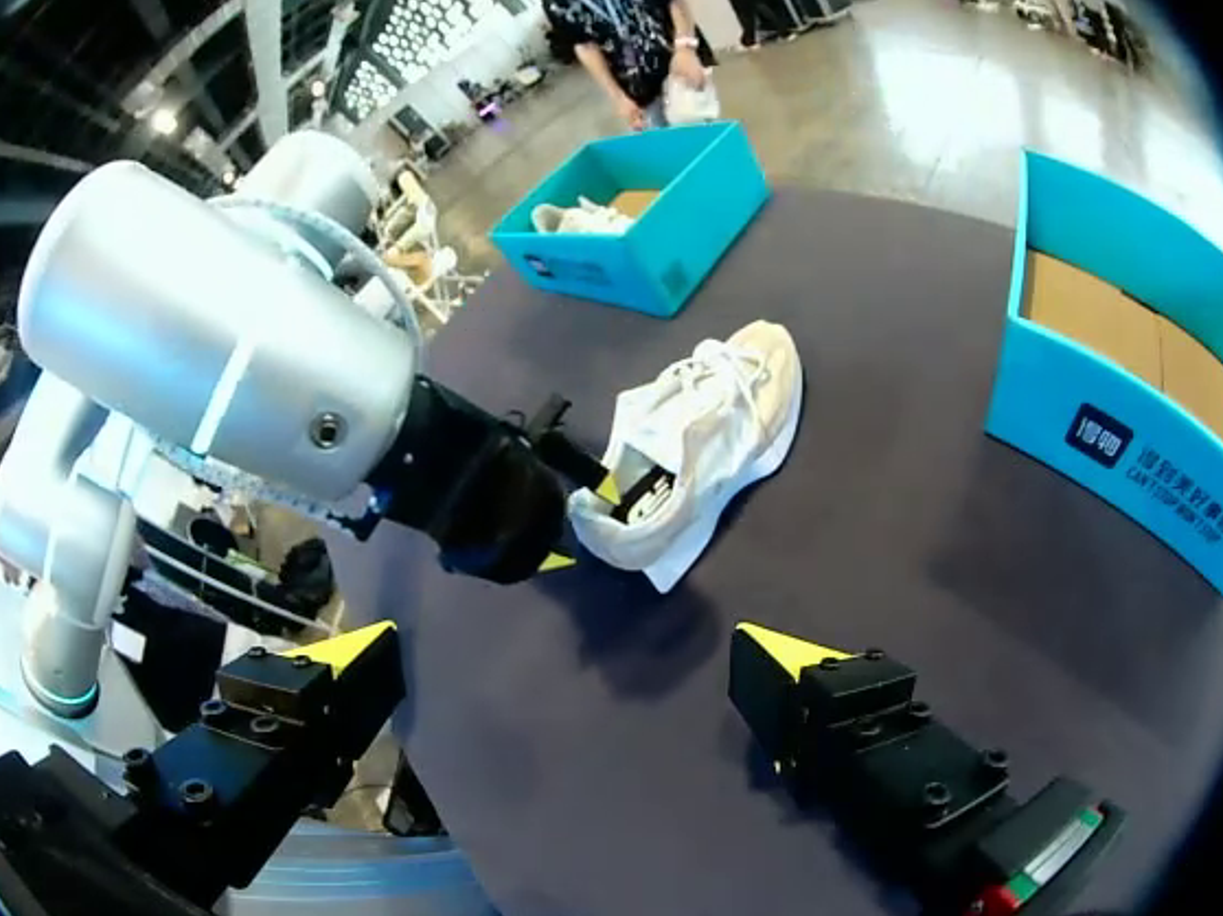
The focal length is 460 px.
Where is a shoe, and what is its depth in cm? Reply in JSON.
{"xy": [709, 428], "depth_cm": 34.8}
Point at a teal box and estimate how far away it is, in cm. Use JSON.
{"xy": [704, 172], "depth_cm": 50.0}
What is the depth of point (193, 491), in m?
3.234
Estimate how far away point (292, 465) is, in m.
0.167
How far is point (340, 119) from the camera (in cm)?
497.0
